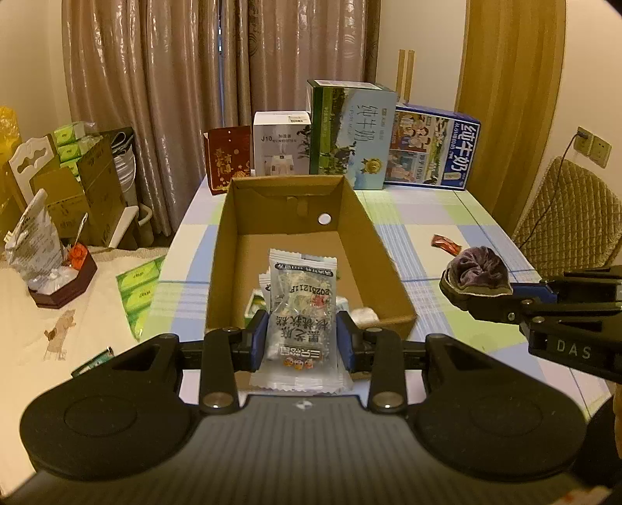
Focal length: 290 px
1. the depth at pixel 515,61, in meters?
Its depth is about 0.610 meters.
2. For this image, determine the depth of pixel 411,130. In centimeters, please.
69.0 centimeters from the camera.
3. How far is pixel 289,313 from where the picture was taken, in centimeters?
It's roughly 14.6 centimeters from the lens.
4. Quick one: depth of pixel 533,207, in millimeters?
It's roughly 863 millimeters from the lens.
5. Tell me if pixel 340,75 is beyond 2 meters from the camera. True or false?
false
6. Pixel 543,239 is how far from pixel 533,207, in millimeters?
My estimate is 132 millimeters.
